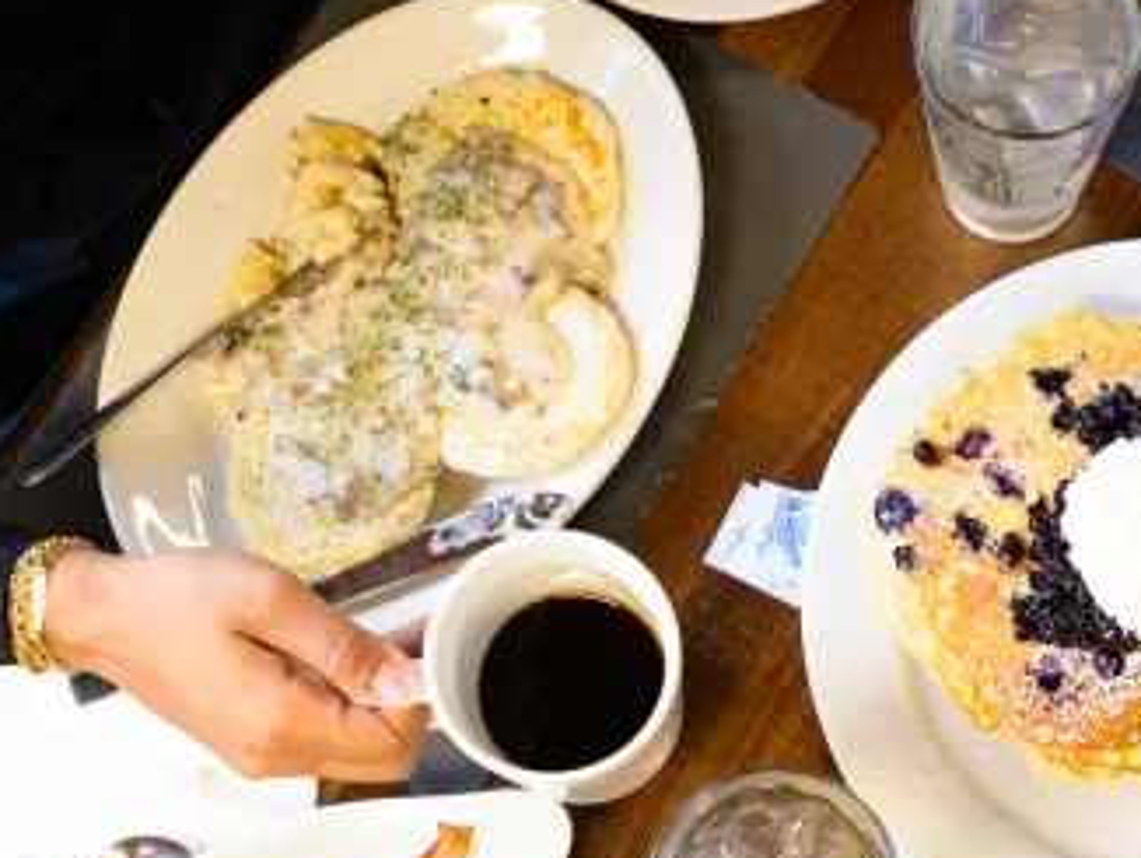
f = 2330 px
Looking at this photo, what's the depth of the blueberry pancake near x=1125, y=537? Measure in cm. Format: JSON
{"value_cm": 83.2}
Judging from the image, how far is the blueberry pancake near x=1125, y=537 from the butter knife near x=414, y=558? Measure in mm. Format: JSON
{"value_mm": 277}
